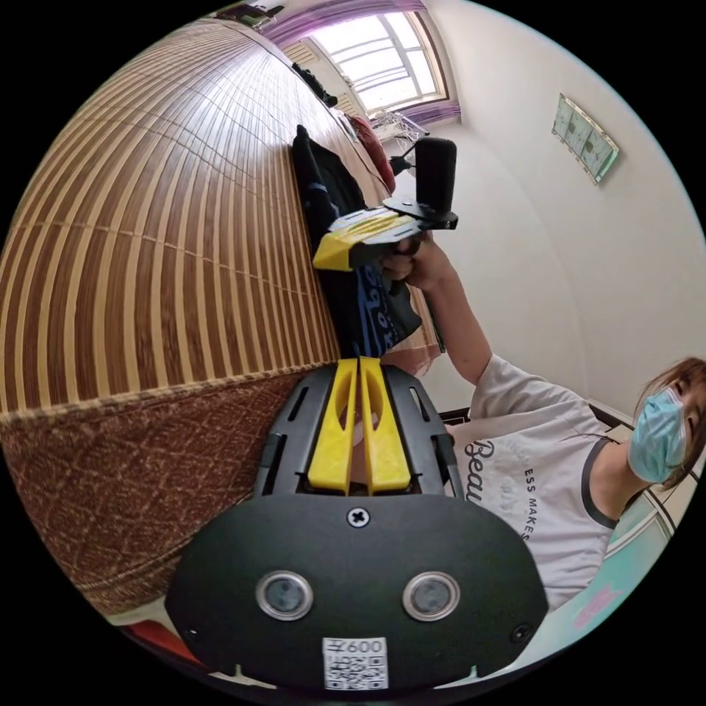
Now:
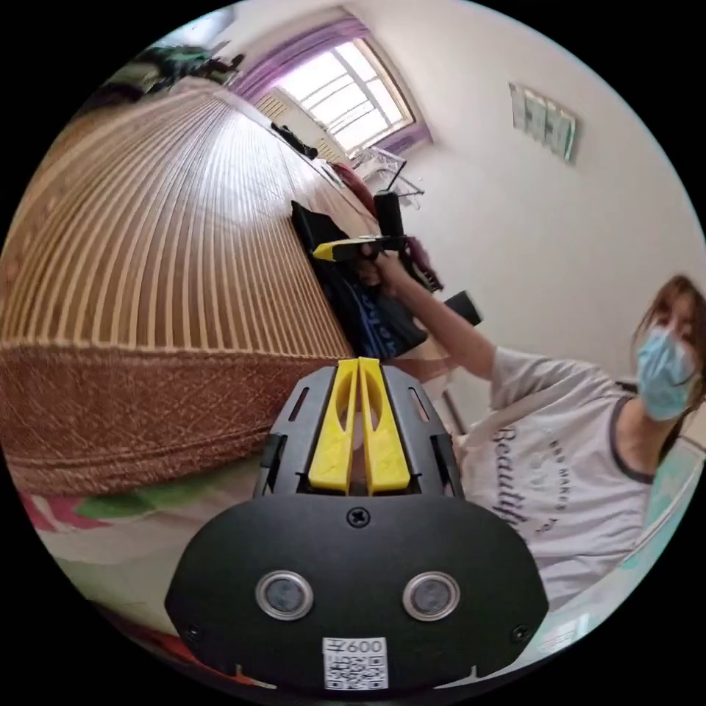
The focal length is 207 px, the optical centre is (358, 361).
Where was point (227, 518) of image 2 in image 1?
on the gripper
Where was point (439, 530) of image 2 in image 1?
on the gripper
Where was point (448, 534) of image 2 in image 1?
on the gripper
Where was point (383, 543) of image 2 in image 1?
on the gripper
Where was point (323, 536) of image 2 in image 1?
on the gripper
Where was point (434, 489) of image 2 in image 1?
on the gripper
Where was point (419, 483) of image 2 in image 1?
on the gripper
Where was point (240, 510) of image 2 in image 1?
on the gripper
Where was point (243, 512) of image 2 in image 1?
on the gripper
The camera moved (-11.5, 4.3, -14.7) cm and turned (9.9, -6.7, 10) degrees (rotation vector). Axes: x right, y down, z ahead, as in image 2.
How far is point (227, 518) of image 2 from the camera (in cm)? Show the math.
In image 1: it moves with the camera, so can't triangulate
Depth ~ 4.1 cm
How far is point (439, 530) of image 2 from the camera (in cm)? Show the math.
In image 1: it moves with the camera, so can't triangulate
Depth ~ 4.2 cm
